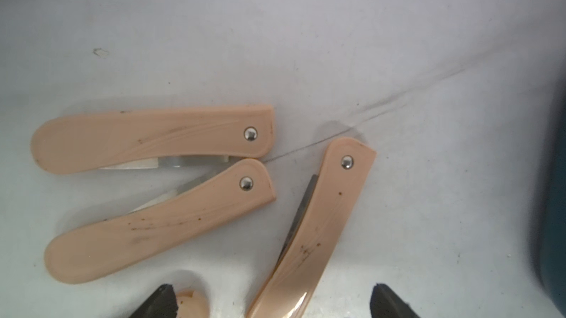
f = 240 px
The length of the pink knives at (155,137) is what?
9.9 centimetres
